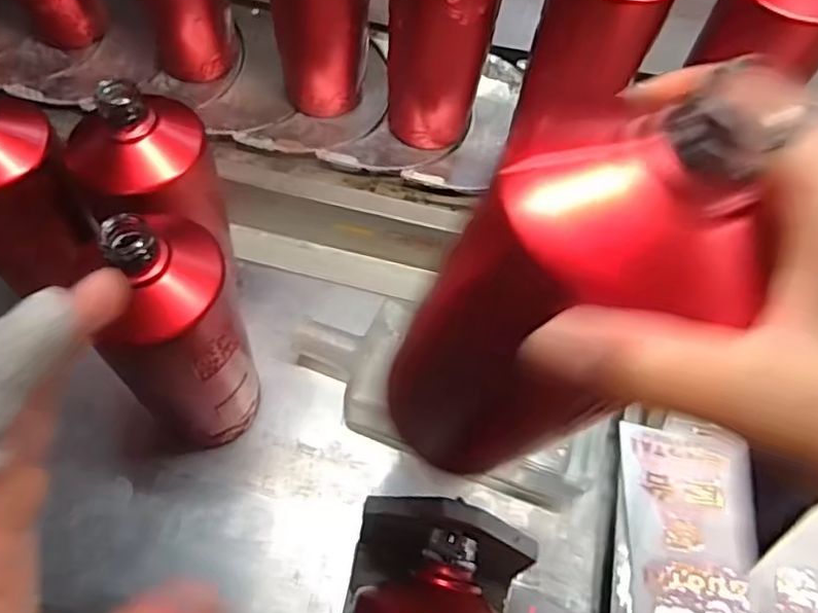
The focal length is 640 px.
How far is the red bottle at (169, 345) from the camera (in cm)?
38.0
